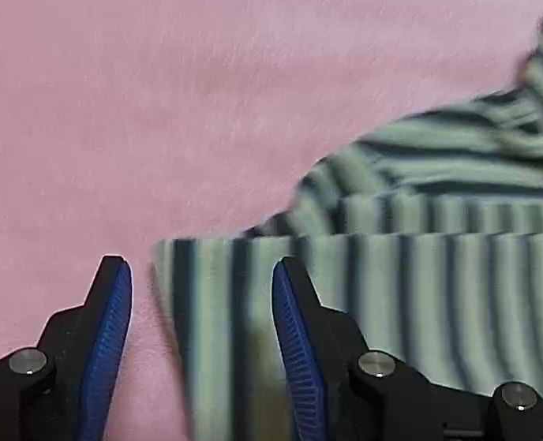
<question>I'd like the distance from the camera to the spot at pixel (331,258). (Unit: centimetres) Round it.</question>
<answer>The spot at pixel (331,258) sits about 16 cm away.</answer>
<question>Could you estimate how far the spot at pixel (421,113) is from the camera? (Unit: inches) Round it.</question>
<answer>The spot at pixel (421,113) sits about 8 in away.</answer>
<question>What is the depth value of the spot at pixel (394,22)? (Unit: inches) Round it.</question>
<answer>Somewhere near 10 in.</answer>
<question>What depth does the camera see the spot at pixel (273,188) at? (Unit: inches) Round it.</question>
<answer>Roughly 7 in from the viewpoint.</answer>
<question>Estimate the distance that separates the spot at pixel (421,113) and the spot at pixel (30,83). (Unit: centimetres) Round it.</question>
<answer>18 cm</answer>
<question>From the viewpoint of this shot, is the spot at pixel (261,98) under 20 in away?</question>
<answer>yes</answer>
